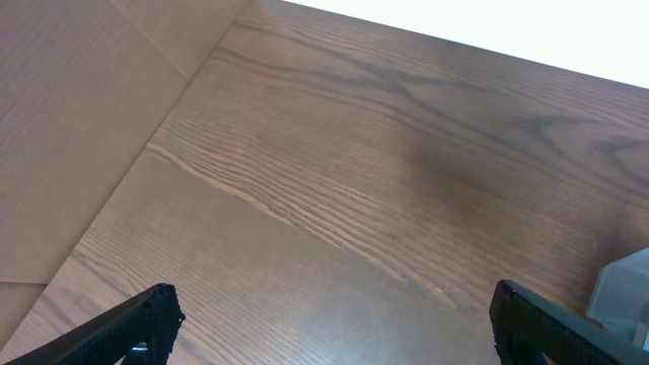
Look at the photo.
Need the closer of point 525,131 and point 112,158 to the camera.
point 525,131
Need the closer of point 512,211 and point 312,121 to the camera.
point 512,211
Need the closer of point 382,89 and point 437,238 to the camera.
point 437,238
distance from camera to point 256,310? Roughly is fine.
409 mm
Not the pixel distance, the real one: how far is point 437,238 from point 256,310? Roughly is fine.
241 mm
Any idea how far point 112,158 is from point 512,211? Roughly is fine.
563 mm
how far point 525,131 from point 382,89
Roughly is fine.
199 mm
